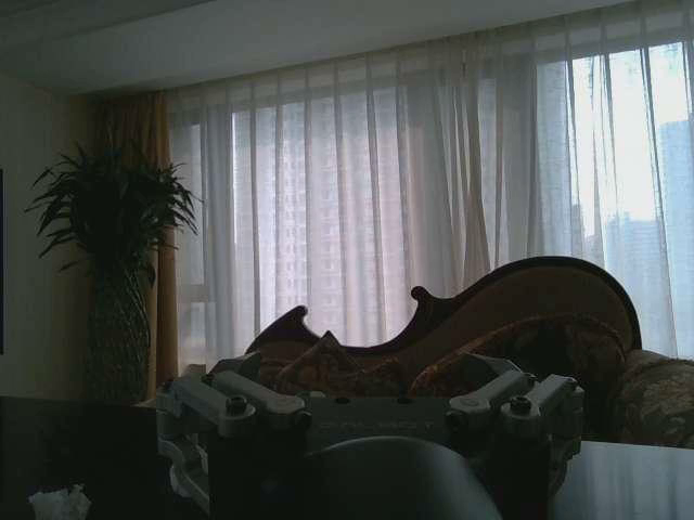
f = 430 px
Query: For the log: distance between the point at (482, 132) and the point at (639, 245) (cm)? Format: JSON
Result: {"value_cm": 97}
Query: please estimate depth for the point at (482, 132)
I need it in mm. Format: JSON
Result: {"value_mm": 2310}
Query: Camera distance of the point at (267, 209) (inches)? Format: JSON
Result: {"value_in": 104}
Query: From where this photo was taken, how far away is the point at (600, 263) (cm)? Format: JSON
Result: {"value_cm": 212}
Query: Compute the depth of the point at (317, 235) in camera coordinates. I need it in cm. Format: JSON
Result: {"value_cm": 255}
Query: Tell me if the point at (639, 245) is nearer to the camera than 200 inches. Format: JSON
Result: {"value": true}
